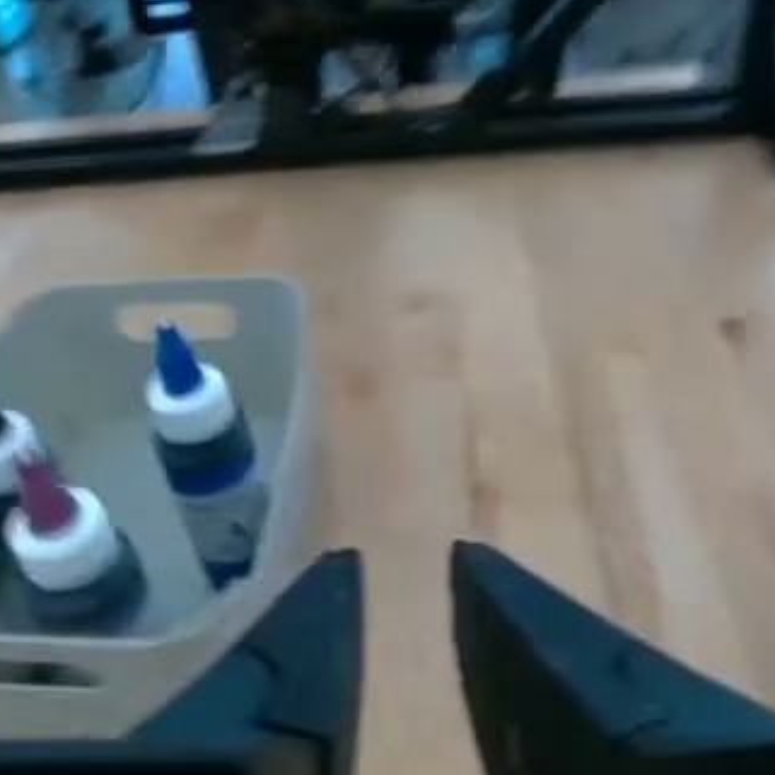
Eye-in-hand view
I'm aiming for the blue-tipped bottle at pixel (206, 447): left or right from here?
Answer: left
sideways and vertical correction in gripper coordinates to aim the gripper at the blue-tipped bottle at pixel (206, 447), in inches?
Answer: left by 2.1 inches, down by 1.7 inches
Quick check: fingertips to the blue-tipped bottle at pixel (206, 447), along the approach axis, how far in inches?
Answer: 6.2 inches
